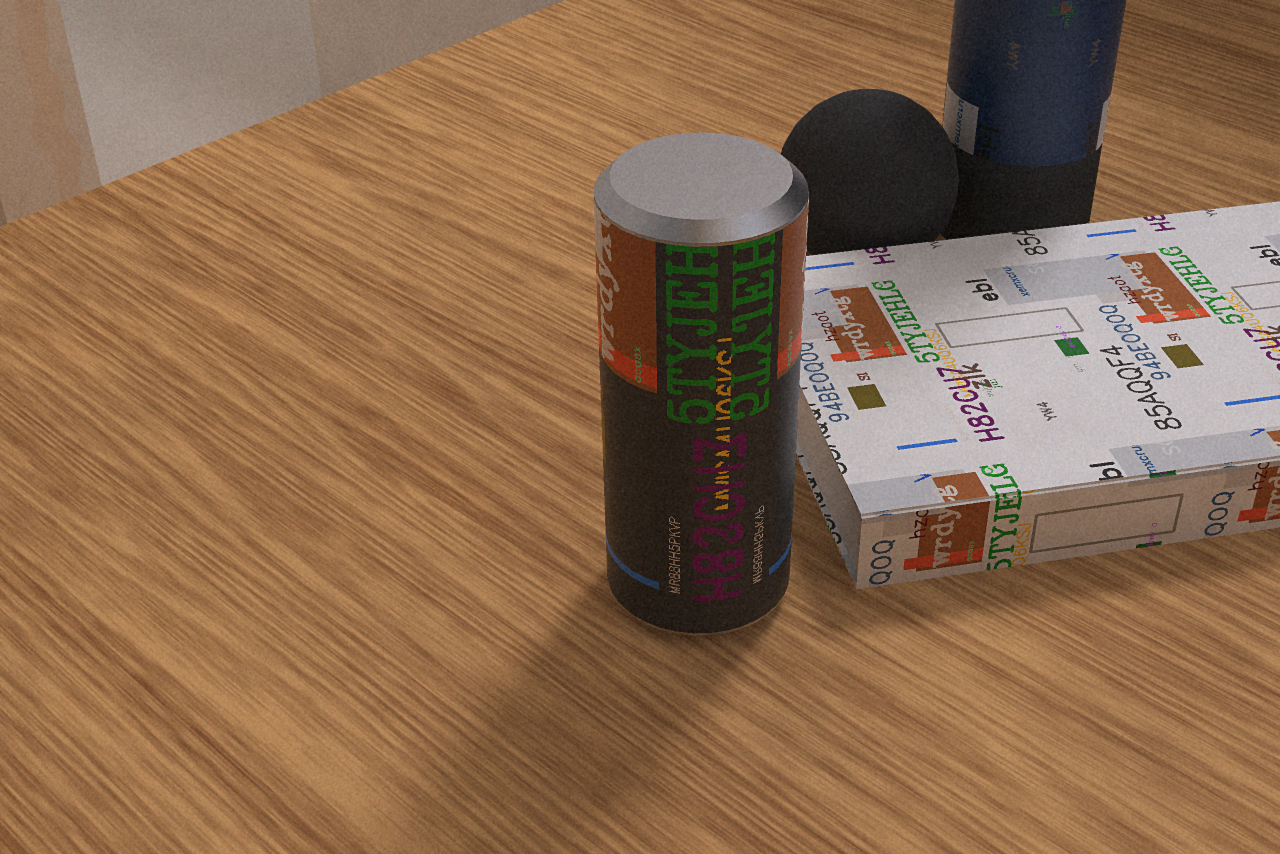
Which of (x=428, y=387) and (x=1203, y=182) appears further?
(x=1203, y=182)

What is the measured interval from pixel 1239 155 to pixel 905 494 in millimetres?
312

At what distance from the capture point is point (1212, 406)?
1.670ft

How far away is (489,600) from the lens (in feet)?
1.591

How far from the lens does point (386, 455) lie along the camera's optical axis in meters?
0.541

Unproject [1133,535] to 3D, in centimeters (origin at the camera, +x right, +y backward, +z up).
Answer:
(14.6, -49.5, -3.2)

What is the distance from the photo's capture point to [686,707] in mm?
450

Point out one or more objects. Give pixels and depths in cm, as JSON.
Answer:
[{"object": "can", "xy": [699, 376], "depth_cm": 41.3}]

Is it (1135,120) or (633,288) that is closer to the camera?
(633,288)

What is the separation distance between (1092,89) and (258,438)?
31.6 cm

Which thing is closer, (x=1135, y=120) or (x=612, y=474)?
(x=612, y=474)

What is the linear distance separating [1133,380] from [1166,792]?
14.6 cm

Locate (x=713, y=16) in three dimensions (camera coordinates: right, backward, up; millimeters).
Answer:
(36, -824, 202)

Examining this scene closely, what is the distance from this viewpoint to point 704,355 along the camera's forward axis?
41.0cm

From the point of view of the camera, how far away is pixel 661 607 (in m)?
0.463

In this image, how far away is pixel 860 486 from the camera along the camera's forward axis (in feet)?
1.576

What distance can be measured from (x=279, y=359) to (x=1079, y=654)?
0.954 ft

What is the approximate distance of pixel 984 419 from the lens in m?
0.506
